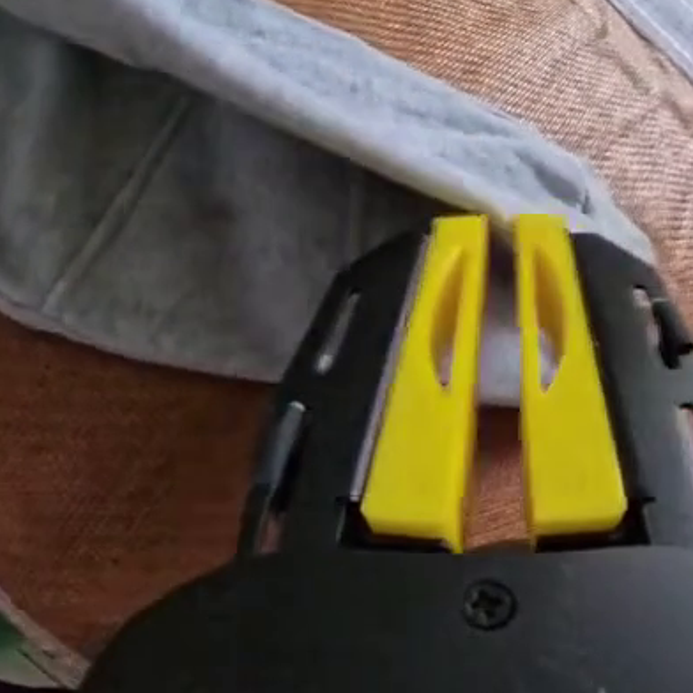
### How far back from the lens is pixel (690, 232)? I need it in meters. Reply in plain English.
From the lens, pixel (690, 232) is about 0.414 m away.

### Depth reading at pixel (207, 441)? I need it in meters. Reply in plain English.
The distance from the camera to pixel (207, 441) is 0.265 m.

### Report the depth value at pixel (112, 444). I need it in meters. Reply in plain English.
The photo places pixel (112, 444) at a depth of 0.252 m.

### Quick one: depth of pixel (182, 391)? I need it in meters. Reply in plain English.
The distance from the camera to pixel (182, 391) is 0.267 m.

